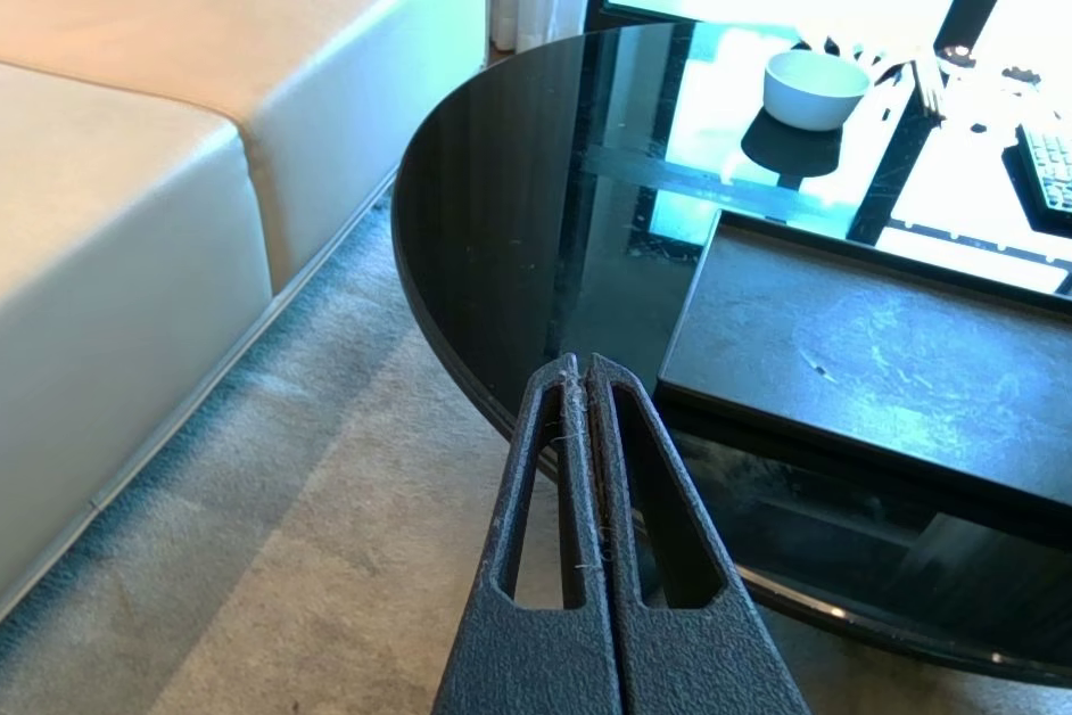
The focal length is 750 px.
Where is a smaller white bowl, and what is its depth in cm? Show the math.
Pixel: (813, 90)
Endpoints: (764, 81), (858, 101)
Apparent span = √((858 − 764)² + (101 − 81)²) = 96 px
True span ≈ 10.1 cm
Distance = focal length × true span / apparent span = 750 × 10.1 / 96 = 78.9 cm
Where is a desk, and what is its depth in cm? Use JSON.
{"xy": [495, 227], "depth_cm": 65.1}
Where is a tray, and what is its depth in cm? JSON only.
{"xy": [926, 375], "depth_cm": 54.2}
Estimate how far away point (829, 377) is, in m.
0.534
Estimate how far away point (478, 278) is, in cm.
60.2
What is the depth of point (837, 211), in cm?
71.2
